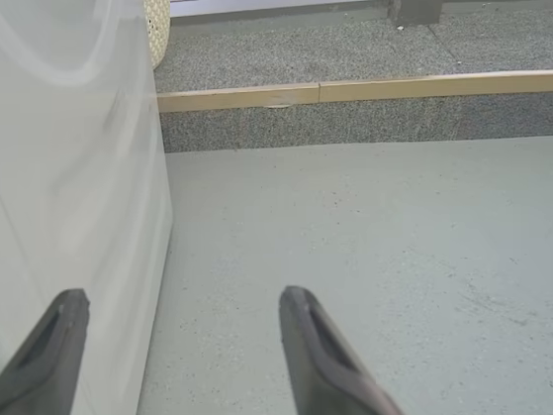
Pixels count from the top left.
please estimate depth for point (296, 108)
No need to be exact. 88 cm
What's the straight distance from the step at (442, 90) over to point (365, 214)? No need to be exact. 27 cm
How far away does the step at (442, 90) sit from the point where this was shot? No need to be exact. 88 cm
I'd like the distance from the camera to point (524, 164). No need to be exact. 88 cm
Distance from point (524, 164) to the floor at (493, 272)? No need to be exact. 28 cm
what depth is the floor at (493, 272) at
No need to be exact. 68 cm
